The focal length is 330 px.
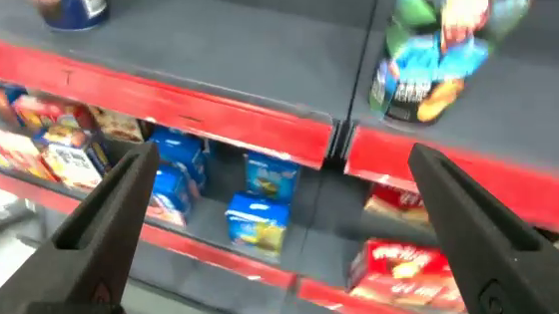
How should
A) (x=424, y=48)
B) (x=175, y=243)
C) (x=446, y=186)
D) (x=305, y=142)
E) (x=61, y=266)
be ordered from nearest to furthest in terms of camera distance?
(x=61, y=266) < (x=446, y=186) < (x=424, y=48) < (x=305, y=142) < (x=175, y=243)

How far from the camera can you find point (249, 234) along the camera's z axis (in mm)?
589

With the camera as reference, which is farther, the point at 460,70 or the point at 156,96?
the point at 156,96

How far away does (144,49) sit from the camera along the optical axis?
1.024 ft

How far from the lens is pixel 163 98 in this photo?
0.305 m

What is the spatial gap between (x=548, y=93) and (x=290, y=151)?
0.246 metres

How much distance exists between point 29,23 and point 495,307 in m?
0.443

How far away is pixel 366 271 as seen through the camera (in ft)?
1.754

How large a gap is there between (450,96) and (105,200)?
259 millimetres

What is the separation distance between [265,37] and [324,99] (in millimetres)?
99

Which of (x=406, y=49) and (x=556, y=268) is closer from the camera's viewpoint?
(x=556, y=268)

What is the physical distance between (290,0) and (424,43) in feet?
0.625

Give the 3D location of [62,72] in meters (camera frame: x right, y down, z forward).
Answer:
(-0.217, -0.085, 0.315)

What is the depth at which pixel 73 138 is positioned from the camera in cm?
56.9

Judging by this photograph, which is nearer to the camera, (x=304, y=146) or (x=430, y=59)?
(x=430, y=59)

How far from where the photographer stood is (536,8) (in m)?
0.393

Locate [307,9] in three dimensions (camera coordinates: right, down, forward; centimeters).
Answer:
(3.1, -16.2, 36.0)

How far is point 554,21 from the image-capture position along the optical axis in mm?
378

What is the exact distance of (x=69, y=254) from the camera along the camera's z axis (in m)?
0.069

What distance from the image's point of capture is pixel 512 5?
22.0cm

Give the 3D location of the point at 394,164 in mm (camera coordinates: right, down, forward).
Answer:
(102, 7, 293)

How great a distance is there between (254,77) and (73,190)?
576 mm

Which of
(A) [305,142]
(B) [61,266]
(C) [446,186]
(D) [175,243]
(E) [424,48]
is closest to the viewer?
(B) [61,266]
